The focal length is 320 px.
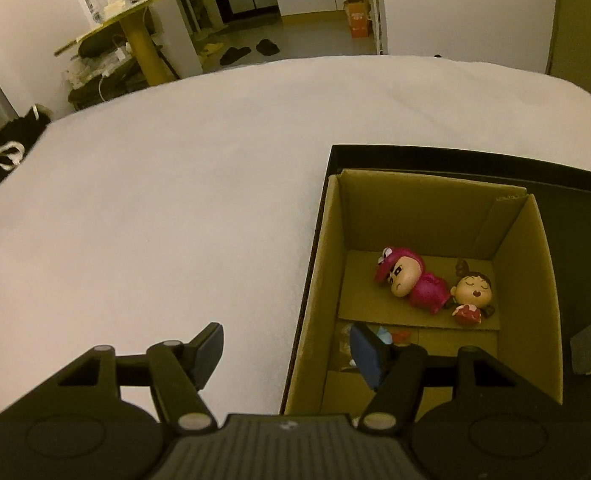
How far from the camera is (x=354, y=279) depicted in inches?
10.32

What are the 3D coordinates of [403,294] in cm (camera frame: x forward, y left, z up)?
(22.7, -8.2, -4.0)

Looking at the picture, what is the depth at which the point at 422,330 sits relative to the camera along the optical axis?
228mm

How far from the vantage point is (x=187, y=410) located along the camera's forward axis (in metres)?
0.061

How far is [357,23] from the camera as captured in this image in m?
1.690

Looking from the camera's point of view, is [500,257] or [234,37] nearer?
[500,257]

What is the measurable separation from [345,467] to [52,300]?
17.56 inches

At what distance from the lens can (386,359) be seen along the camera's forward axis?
9.7 cm

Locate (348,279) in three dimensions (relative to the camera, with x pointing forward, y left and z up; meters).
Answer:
(0.263, -0.045, -0.033)

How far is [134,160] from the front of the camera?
18.87 inches

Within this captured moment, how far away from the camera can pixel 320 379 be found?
0.195 m

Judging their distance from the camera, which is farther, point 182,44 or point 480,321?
point 182,44

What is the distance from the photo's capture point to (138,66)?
114.7 cm

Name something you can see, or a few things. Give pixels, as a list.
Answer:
- box (316, 268)

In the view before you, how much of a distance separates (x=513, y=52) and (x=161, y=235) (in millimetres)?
1735

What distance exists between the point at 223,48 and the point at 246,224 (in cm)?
226.4

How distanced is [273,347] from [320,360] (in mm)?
71
